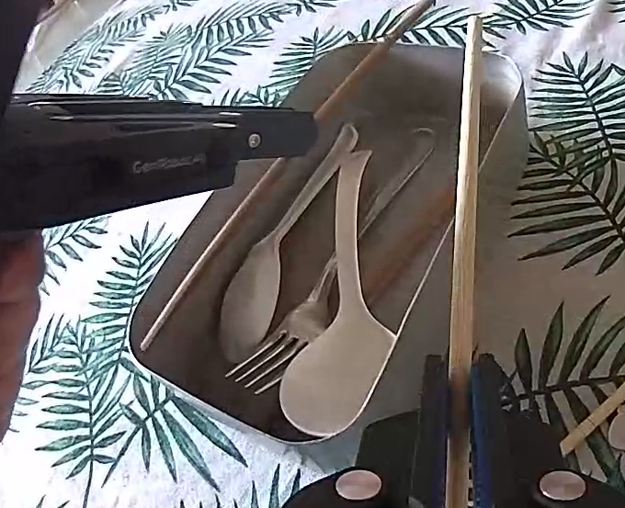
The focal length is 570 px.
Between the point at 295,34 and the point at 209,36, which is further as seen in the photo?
the point at 209,36

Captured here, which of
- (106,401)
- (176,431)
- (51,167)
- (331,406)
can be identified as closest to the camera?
(51,167)

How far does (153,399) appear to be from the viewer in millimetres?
282

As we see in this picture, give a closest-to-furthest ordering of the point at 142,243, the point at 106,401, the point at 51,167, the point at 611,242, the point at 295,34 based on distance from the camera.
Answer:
the point at 51,167 → the point at 611,242 → the point at 106,401 → the point at 142,243 → the point at 295,34

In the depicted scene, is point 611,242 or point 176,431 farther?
point 176,431

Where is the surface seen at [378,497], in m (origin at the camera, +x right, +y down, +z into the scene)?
(0.008, 0.036, 0.078)

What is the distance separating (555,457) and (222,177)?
0.117 m

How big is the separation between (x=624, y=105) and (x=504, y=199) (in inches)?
4.08

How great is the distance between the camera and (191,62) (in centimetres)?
48.1

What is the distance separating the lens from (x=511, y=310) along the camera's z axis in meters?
0.236

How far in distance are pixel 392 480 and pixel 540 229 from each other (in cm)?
20.2

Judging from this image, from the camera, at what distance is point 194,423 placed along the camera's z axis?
265 millimetres

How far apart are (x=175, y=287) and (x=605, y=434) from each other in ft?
0.640

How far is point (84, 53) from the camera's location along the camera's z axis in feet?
2.000

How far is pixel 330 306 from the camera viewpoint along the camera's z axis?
27.0 centimetres

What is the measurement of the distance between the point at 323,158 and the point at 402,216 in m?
0.066

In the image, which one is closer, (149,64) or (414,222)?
(414,222)

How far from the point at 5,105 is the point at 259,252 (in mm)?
176

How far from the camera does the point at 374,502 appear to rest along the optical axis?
0.253ft

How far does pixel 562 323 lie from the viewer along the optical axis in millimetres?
223

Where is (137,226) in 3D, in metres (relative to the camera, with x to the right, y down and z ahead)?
(-0.119, -0.017, 0.369)

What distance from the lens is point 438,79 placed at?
0.956 ft

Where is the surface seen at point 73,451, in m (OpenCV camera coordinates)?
(-0.138, 0.107, 0.282)
